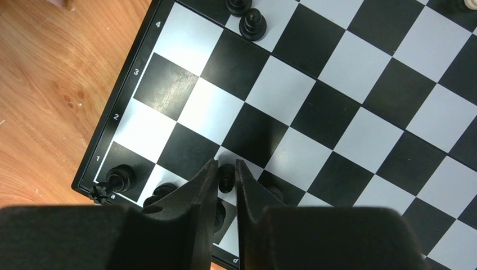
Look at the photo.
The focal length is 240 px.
Camera-to-black pawn at (252, 25) range?
A. 6.4 centimeters B. 13.1 centimeters C. 26.6 centimeters
B.

Measured only along the gripper's pointing direction, how far away from the fingertips is the board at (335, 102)?
A. 1.4 centimeters B. 5.7 centimeters C. 2.8 centimeters D. 11.6 centimeters
C.

Does the black pawn at (252, 25) appear on the left or right relative to the tool tip?
A. left B. right
B.

